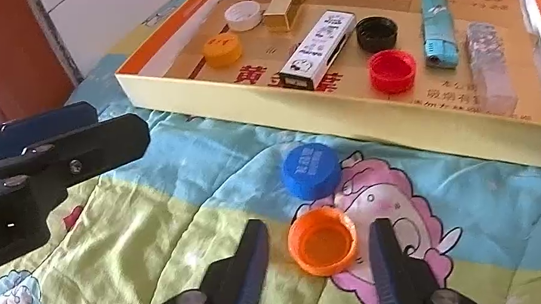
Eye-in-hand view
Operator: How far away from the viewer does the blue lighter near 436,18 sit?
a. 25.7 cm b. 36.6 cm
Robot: a
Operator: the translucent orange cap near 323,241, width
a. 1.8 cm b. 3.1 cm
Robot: b
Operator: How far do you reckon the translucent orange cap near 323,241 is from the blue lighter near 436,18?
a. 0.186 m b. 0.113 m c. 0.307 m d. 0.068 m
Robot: a
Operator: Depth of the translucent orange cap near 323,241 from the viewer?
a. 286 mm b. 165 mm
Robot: b
